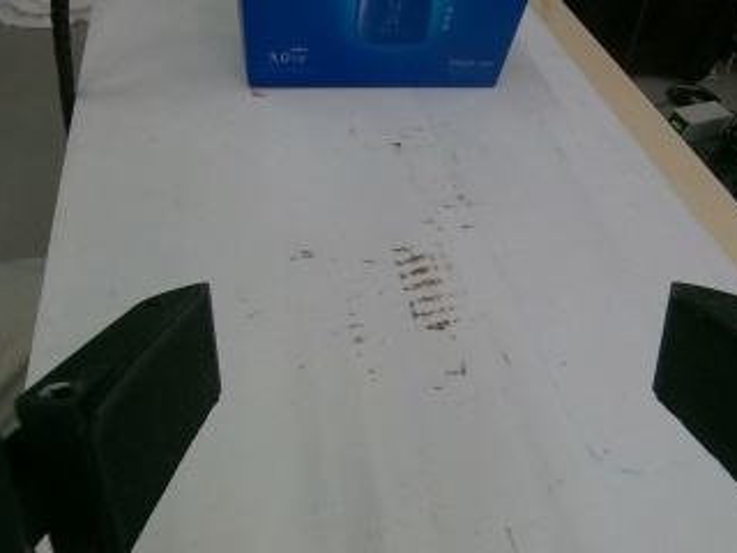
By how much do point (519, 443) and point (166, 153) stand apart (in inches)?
12.99

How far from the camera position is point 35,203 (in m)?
1.21

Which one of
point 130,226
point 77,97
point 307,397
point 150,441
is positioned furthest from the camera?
point 77,97

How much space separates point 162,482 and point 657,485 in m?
0.30

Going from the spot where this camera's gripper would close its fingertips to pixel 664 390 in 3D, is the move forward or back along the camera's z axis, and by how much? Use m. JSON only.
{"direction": "back", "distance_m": 0.018}

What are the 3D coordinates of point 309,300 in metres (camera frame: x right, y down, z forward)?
(-0.038, 0.016, 0.330)

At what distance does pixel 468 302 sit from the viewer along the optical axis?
34.3 cm

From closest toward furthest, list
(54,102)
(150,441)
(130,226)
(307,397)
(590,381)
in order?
(150,441) < (307,397) < (590,381) < (130,226) < (54,102)

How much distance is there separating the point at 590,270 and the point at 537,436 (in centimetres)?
14.6

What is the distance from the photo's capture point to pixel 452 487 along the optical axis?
0.27 metres

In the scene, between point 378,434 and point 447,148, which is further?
point 447,148

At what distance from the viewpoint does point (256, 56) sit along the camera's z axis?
434 mm

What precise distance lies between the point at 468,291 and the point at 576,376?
3.55 inches

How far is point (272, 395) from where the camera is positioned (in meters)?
0.29

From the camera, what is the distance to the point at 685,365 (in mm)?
87

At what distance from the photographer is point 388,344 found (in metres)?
0.32

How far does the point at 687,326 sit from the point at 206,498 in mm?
241

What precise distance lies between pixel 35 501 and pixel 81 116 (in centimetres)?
42.4

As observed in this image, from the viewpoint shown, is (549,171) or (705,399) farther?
(549,171)

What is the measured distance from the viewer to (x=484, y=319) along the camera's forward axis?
1.104 ft

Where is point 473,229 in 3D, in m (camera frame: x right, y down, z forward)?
(0.082, -0.037, 0.385)

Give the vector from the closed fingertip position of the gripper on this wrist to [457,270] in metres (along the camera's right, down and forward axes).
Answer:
(0.050, -0.013, 0.246)

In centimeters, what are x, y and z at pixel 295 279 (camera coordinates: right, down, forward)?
(-4.8, 0.2, 33.8)

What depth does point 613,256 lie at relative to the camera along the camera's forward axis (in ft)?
1.26

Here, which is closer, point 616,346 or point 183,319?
point 183,319

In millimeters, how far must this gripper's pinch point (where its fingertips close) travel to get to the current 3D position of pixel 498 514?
200

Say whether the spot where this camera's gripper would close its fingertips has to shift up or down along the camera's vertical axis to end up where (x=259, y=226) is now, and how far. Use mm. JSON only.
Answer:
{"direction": "up", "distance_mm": 44}
